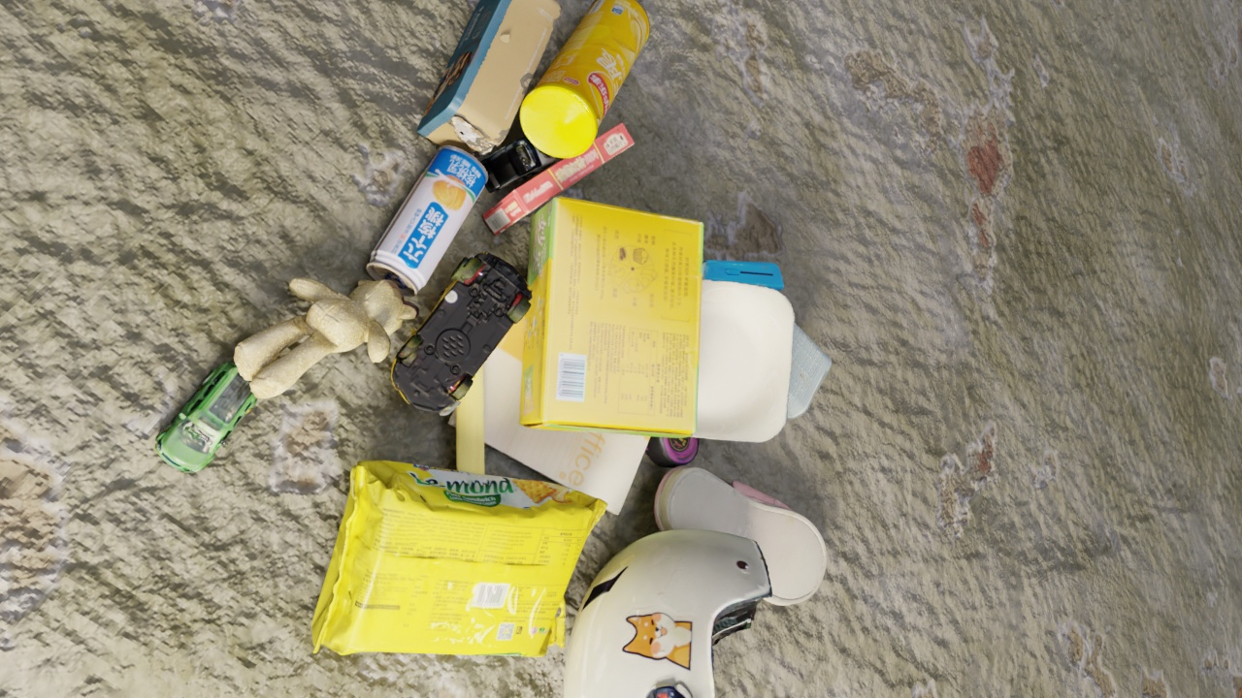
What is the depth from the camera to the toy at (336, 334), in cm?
72.1
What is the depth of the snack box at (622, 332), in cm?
83.9
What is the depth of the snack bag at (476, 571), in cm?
75.9
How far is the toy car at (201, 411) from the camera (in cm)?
68.6
